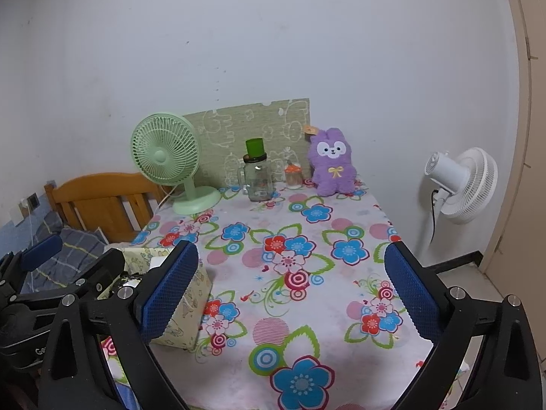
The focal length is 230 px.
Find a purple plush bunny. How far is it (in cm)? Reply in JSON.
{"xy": [332, 162], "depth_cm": 69.3}
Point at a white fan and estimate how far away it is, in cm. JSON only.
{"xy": [464, 185], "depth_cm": 63.9}
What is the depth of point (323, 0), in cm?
59.6
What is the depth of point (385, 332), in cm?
27.5
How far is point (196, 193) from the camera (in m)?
0.76
